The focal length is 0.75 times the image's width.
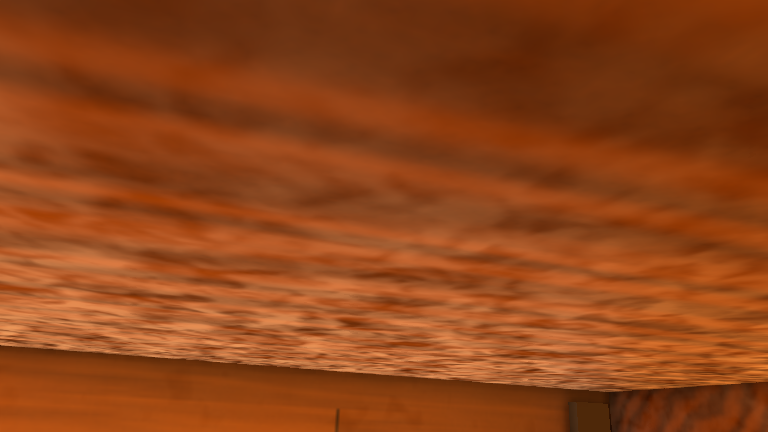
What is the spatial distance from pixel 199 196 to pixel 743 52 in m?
0.166

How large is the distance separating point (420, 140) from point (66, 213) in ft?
0.502

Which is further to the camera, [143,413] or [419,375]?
[419,375]

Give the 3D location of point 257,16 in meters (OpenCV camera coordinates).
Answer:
(-0.025, -0.039, 0.113)

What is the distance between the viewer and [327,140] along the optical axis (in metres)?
0.161

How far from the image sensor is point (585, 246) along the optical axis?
23.9 centimetres

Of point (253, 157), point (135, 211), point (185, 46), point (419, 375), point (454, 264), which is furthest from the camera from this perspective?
point (419, 375)

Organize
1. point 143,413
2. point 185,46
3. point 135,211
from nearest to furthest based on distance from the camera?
point 185,46 < point 135,211 < point 143,413

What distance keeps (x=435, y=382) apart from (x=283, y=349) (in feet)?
1.052

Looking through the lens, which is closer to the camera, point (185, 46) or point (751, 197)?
point (185, 46)

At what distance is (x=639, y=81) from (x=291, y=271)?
0.208 metres

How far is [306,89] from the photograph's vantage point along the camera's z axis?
0.449ft

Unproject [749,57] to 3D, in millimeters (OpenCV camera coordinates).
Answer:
(75, -33, 119)

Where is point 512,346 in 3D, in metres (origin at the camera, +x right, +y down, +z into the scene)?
(0.114, 0.116, 0.512)

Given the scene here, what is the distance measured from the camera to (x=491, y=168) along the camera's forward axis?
0.173m

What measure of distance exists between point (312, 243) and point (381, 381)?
1.995ft

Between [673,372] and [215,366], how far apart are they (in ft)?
1.810

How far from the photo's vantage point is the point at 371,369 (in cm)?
75.8

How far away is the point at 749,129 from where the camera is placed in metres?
0.146

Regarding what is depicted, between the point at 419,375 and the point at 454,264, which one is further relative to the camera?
the point at 419,375

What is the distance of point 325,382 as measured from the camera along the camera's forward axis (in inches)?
31.05

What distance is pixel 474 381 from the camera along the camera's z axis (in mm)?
862

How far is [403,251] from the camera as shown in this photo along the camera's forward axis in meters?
0.257
